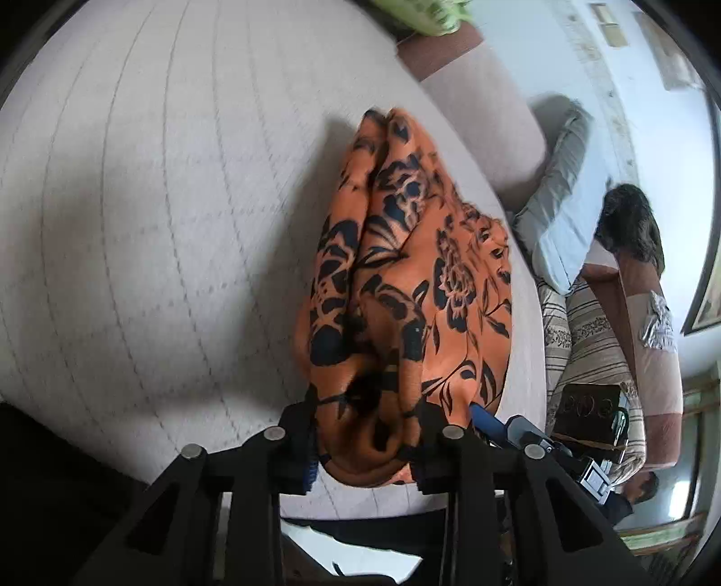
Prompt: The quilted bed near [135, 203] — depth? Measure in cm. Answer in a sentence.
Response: The estimated depth of the quilted bed near [135, 203] from the camera is 8.8 cm.

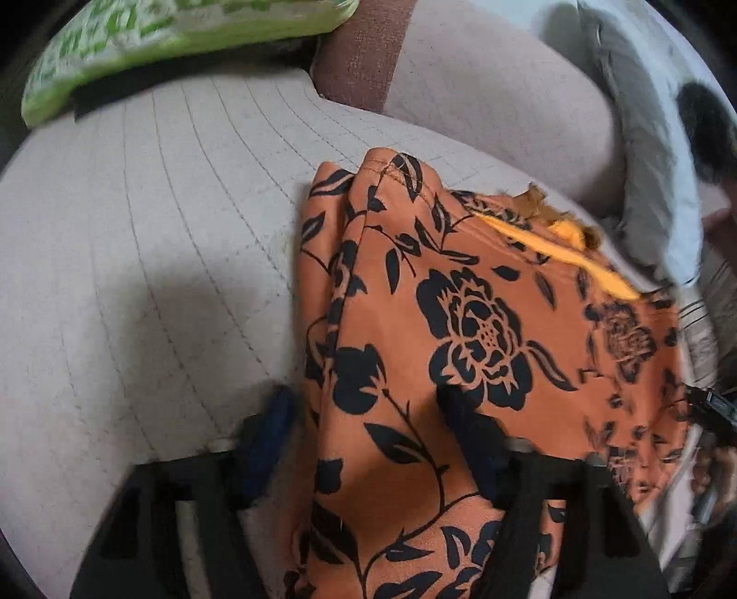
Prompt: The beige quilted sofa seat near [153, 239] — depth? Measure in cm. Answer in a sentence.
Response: The estimated depth of the beige quilted sofa seat near [153, 239] from the camera is 12.3 cm.

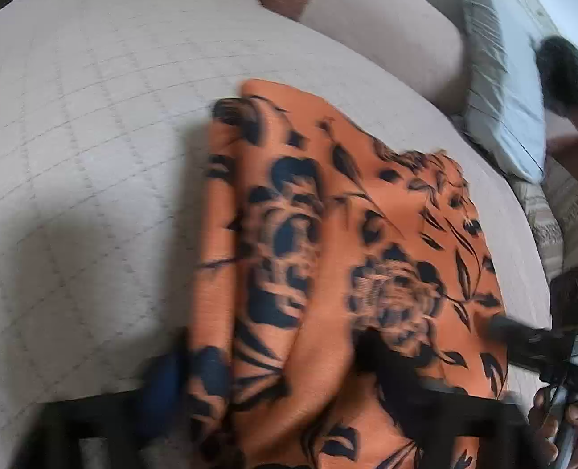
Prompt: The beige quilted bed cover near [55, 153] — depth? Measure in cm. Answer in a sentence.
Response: The estimated depth of the beige quilted bed cover near [55, 153] from the camera is 12.8 cm.

